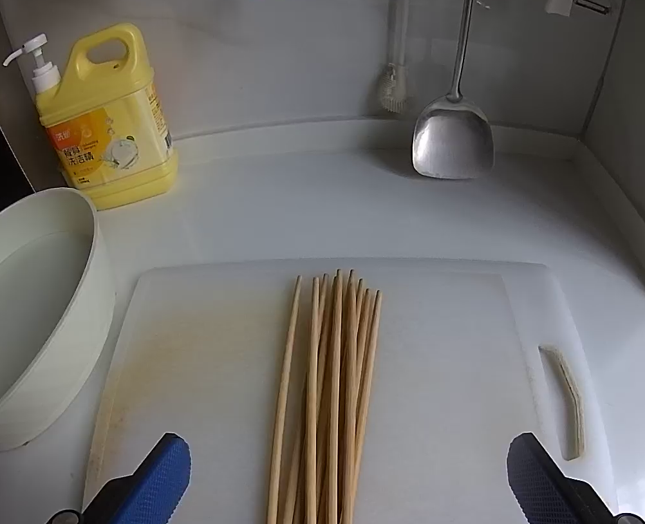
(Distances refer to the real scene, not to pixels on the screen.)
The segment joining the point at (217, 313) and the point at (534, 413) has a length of 26.1 centimeters.
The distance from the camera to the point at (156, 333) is 30.9 centimeters.
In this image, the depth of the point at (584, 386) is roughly 25.3 centimeters.
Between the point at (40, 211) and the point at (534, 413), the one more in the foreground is the point at (534, 413).
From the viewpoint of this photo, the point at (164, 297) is 33.5 centimeters away.
